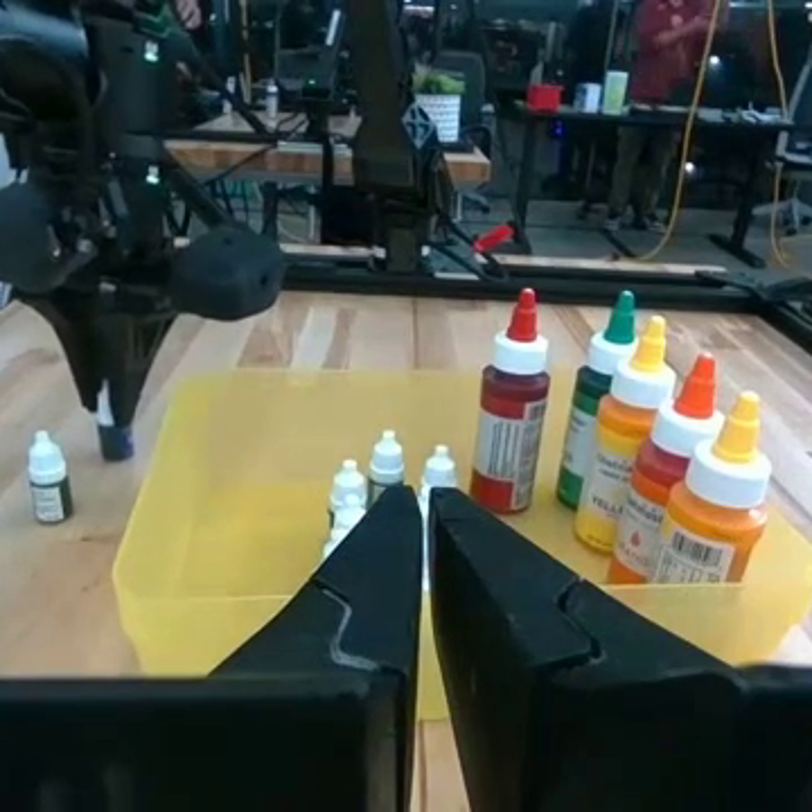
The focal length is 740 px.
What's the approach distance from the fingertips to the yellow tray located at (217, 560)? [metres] approx. 0.211 metres
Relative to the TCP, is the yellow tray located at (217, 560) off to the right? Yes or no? no
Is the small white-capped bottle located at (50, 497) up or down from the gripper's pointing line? down
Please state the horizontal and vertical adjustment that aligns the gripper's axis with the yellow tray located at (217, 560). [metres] left by 0.082 metres, down by 0.141 metres
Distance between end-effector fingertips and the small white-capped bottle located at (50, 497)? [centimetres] approx. 31.3 centimetres
